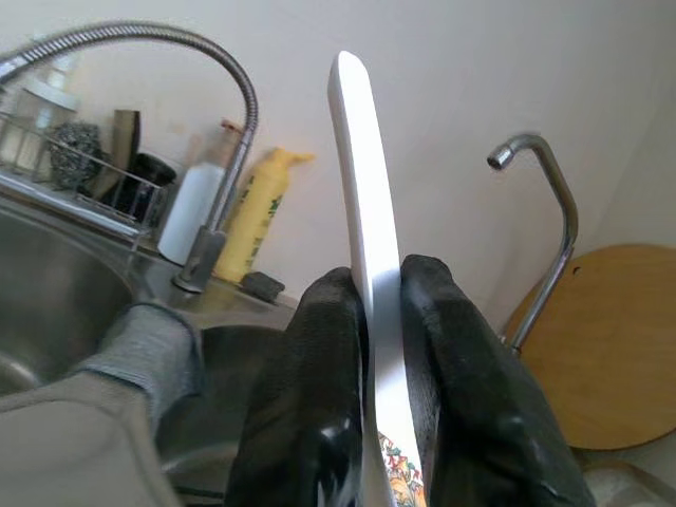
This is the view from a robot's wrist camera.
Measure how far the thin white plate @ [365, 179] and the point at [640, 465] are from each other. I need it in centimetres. 53.2 cm
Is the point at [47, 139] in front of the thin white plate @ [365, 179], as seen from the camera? no
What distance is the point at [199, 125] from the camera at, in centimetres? 56.5 cm
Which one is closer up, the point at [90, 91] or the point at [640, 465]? the point at [640, 465]
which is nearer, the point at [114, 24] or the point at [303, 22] the point at [114, 24]
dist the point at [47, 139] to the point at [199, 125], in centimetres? 17.2 cm
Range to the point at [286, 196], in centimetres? 59.9 cm
